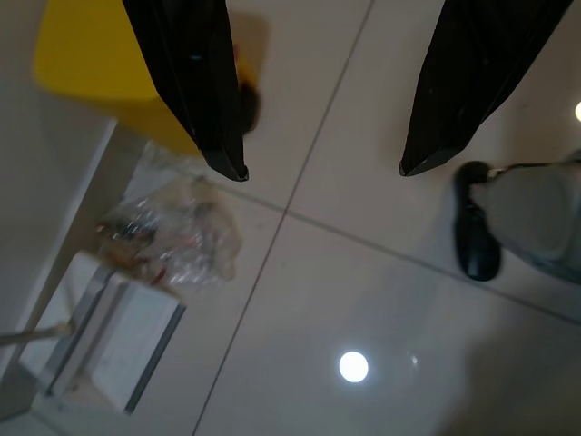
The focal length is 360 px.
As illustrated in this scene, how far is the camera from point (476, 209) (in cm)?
56.2

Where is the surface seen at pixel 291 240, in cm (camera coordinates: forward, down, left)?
(67.0, 2.9, -0.3)

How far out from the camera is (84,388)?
0.654 m

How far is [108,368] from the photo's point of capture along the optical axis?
2.134 feet

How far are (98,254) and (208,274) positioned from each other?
0.738 feet

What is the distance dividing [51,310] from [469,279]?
723 millimetres

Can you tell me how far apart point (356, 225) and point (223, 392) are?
0.393 meters

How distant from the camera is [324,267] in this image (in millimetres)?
646

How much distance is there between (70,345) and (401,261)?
58.4 centimetres

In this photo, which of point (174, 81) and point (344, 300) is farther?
point (344, 300)

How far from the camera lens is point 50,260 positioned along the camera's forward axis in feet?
2.120

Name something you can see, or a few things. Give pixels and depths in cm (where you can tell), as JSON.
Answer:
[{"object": "tiled floor", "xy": [363, 300]}, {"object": "floor tiles", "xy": [353, 365]}, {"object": "crumpled plastic bag", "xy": [172, 238], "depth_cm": 63.6}]

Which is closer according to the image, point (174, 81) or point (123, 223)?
point (174, 81)

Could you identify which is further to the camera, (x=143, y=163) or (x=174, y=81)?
(x=143, y=163)

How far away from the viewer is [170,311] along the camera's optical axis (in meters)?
0.639

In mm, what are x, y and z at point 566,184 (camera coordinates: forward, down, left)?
(255, -29, -199)

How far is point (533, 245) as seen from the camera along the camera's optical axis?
0.976 feet

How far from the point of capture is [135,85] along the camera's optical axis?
428mm
